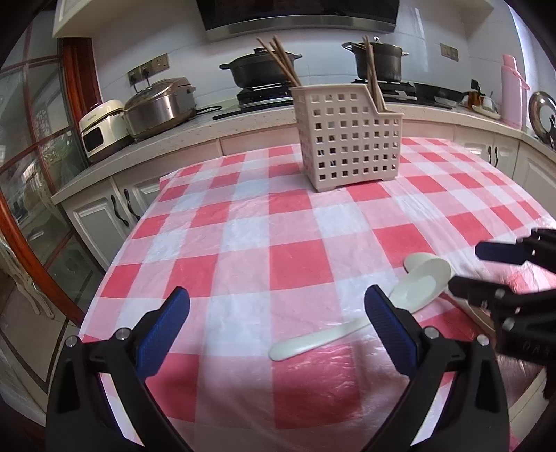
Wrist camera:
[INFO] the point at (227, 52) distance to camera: 760 millimeters
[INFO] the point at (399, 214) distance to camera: 234 millimeters
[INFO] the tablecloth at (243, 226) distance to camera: 264 millimeters
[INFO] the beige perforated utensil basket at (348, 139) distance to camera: 255 millimeters
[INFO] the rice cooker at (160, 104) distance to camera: 586 millimeters
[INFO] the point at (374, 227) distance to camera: 223 millimeters
